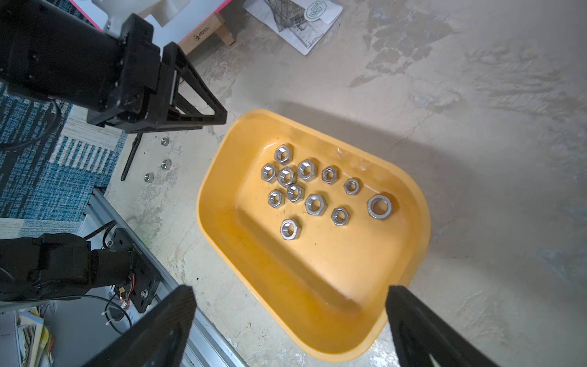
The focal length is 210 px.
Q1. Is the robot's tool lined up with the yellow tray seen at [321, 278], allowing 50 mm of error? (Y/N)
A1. N

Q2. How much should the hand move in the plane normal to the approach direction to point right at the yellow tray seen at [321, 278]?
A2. right by 35 mm; down by 114 mm

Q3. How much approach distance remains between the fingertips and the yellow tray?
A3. 107 mm

